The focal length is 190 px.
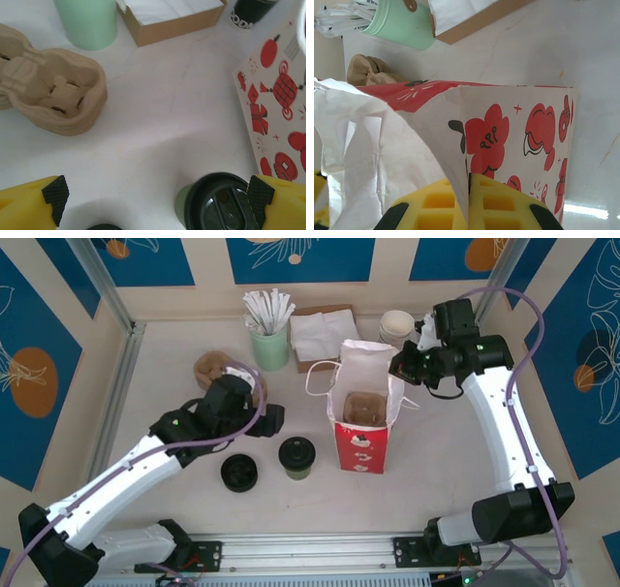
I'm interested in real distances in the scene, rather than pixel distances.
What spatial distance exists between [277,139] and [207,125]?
0.395 feet

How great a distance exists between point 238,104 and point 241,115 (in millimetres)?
24

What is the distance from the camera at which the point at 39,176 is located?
0.931 ft

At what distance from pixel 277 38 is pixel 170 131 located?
204mm

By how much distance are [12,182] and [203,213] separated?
0.901 feet

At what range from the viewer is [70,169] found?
29.3 centimetres

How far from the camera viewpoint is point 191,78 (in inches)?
15.12

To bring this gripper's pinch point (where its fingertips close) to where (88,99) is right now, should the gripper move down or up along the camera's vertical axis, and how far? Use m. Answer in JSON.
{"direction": "up", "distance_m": 0.055}

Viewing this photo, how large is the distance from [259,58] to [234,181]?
0.175m

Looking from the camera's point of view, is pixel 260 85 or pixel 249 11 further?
pixel 249 11

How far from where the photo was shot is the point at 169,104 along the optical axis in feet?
1.171

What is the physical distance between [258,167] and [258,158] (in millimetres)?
17

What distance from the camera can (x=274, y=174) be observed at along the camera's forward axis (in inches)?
10.53

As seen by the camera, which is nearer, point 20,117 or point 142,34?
point 20,117

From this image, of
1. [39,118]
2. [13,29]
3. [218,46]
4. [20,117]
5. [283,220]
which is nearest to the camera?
[283,220]

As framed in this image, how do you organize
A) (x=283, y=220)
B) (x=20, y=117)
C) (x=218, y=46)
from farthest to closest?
1. (x=218, y=46)
2. (x=20, y=117)
3. (x=283, y=220)

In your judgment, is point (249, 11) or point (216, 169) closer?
point (216, 169)

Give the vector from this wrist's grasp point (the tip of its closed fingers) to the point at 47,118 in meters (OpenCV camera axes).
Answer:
(-0.129, -0.030, 0.132)

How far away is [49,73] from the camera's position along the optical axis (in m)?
0.269

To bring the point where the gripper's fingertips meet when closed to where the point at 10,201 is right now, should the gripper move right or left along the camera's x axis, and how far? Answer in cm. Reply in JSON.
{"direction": "left", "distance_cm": 5.5}

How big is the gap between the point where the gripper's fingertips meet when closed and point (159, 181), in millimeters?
224

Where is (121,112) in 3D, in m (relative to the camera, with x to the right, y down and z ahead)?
(-0.057, -0.003, 0.338)

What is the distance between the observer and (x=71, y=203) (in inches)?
10.90

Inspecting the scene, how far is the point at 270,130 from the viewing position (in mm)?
262

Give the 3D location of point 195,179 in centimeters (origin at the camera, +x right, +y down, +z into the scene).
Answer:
(7.0, 10.9, 31.4)

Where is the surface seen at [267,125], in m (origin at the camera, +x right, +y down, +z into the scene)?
(0.163, 0.016, 0.268)

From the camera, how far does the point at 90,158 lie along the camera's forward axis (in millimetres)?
303
